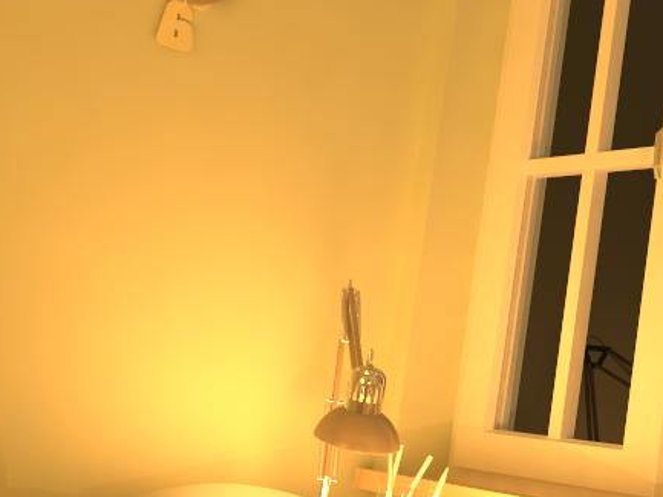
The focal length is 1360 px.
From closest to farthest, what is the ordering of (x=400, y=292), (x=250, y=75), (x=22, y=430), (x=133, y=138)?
1. (x=22, y=430)
2. (x=133, y=138)
3. (x=250, y=75)
4. (x=400, y=292)

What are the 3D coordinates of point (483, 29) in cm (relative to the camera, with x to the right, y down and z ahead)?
(31, -45, 287)

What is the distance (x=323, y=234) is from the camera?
8.78 feet

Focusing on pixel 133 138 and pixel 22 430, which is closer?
pixel 22 430

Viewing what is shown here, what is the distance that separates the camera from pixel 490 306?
2.75 metres

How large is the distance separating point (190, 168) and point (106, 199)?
186mm

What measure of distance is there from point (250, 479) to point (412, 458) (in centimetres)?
36

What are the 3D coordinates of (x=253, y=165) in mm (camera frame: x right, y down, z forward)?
(-149, -156, 2577)

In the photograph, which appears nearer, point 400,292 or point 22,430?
point 22,430

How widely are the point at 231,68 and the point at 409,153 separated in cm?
46

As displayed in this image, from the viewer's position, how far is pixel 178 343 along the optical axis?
8.08 ft

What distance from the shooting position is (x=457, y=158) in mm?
2821

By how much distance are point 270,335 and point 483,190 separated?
58cm

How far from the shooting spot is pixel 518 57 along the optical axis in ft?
9.32

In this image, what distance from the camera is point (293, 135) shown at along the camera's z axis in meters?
2.63

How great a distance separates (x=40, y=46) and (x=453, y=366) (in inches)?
42.2

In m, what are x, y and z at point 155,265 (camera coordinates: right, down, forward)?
(-0.32, 0.03, 2.44)

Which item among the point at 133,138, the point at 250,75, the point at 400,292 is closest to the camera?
the point at 133,138

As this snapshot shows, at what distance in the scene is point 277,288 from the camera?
8.54ft

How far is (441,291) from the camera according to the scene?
9.15 ft

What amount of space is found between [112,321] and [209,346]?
0.69 feet

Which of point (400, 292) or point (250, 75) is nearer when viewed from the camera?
point (250, 75)

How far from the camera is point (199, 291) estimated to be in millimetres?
2497
